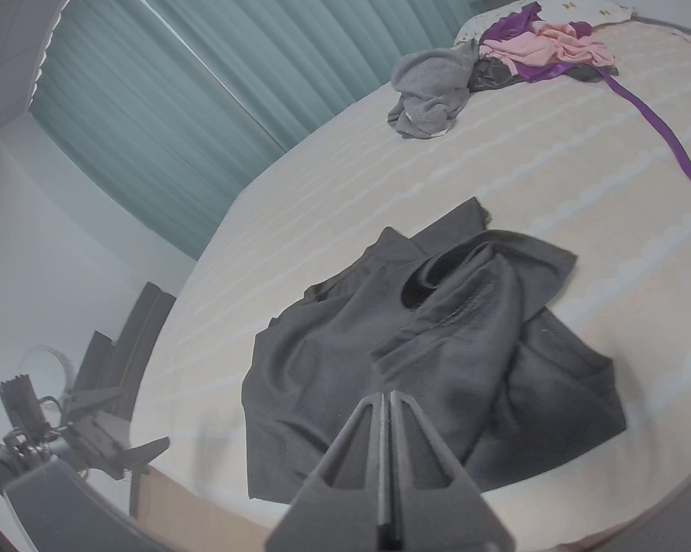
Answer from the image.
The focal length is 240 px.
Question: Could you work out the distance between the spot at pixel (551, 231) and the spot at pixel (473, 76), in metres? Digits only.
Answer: 0.428

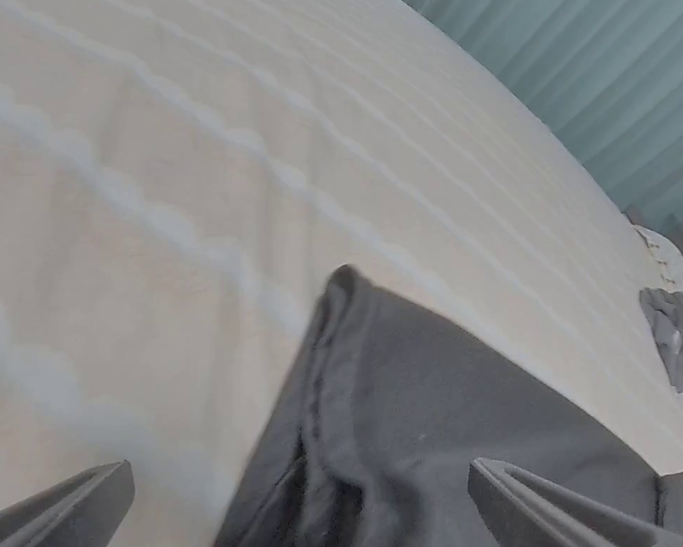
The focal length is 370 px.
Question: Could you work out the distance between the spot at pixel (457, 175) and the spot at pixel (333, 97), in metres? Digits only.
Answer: 0.142

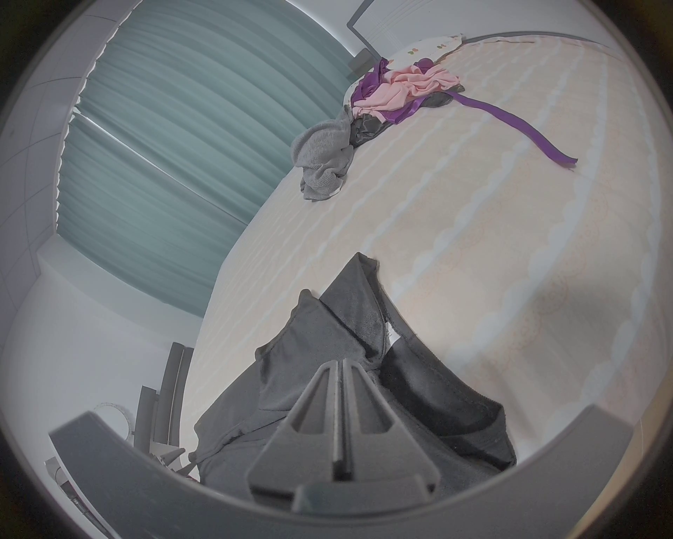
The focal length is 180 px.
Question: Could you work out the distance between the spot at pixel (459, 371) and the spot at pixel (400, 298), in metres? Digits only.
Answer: 0.074

